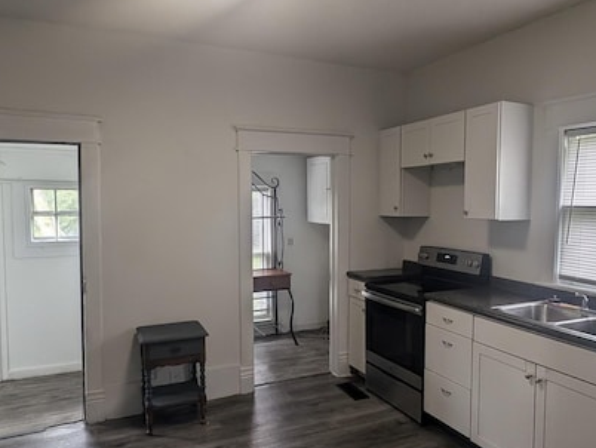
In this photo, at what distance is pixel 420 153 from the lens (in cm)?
392

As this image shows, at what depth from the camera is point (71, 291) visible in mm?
4842

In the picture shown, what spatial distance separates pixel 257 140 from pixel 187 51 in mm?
833

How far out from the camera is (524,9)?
299 centimetres

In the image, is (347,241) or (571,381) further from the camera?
(347,241)

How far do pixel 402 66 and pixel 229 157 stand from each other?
1.78 m

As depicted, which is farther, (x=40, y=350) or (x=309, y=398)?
(x=40, y=350)

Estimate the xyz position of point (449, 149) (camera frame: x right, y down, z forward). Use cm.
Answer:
(116, -57, 360)

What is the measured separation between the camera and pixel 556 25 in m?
3.02

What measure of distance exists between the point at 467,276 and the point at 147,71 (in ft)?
9.36

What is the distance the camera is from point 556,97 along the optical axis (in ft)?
9.90

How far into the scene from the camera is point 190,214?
3803 millimetres

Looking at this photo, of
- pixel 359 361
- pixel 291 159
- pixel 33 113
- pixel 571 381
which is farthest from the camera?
pixel 291 159

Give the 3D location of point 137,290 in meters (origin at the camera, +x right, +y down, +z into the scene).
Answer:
(-1.18, 0.49, 3.67)

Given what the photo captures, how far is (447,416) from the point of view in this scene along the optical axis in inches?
124

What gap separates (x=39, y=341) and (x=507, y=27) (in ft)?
15.9

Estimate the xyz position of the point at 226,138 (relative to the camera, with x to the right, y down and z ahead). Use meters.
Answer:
(-0.56, -0.67, 3.89)

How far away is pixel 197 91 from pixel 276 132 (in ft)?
2.26

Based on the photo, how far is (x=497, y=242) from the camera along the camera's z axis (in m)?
3.49

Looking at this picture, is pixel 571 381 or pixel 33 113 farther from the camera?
pixel 33 113

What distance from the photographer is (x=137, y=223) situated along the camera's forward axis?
366cm

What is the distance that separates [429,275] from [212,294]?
1832mm

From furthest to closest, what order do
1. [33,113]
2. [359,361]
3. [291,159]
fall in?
1. [291,159]
2. [359,361]
3. [33,113]
